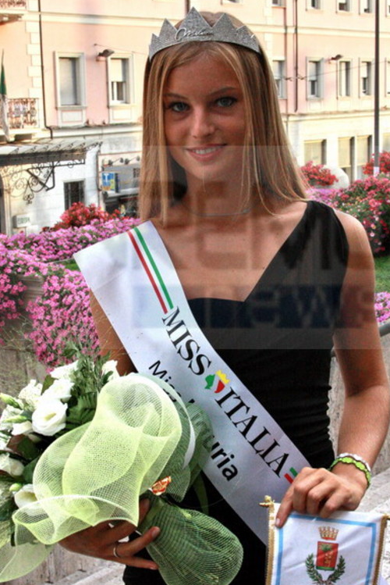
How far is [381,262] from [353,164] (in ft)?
1.34

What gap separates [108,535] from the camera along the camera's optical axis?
103 centimetres

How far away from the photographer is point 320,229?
1.20 metres

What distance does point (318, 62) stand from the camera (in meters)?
2.50

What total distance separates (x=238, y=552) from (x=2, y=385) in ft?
4.61

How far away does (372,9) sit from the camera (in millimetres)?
2552

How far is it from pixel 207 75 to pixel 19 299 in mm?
2017

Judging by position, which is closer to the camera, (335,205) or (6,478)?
(6,478)

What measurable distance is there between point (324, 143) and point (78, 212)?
68cm

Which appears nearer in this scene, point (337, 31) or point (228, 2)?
point (228, 2)

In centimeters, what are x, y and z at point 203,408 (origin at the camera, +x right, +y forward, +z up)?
(1, 119, -14)

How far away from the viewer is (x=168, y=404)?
1.03 meters

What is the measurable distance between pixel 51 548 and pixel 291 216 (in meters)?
0.49

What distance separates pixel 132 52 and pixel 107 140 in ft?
0.74

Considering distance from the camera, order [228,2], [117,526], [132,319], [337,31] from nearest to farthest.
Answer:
1. [117,526]
2. [132,319]
3. [228,2]
4. [337,31]

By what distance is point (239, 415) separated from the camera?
1.17 m

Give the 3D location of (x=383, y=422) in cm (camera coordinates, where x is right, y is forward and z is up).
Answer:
(24, 123, -16)

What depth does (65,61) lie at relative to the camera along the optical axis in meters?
2.56

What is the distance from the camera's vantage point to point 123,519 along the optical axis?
3.30 feet

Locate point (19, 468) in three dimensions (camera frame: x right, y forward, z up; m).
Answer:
(-0.19, 1.05, -0.19)

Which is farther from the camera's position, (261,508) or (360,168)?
(360,168)

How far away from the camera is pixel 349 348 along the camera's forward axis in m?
1.27

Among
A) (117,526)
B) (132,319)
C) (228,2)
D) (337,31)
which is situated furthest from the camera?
(337,31)
